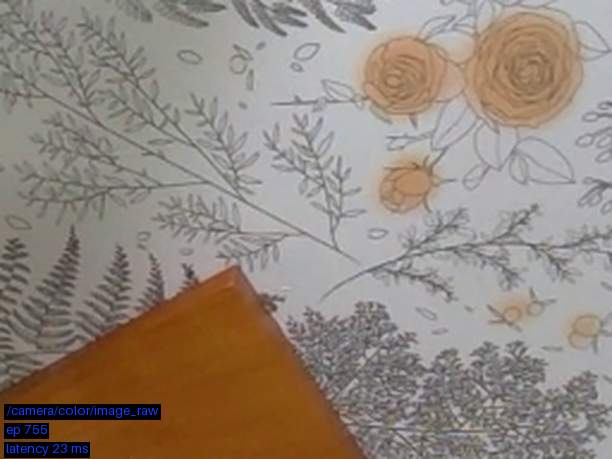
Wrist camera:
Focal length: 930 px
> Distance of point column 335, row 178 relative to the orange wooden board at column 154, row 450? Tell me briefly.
Around 5.2 inches, point to point.
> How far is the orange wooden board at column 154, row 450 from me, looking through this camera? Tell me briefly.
Roughly 14.5 inches from the viewpoint.
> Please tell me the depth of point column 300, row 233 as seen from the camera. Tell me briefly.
Depth: 13.8 inches.
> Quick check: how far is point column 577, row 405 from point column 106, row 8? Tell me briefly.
9.3 inches
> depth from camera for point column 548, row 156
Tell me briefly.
Depth: 13.4 inches.
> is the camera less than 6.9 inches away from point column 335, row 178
No
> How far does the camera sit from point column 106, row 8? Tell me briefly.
12.6 inches from the camera.
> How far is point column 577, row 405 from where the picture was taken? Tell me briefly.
I'd estimate 14.9 inches.
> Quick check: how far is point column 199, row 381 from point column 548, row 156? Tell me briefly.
Looks like 6.1 inches.
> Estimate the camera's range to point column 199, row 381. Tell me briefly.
Somewhere near 14.0 inches.
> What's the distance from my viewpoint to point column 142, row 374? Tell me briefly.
14.0 inches.
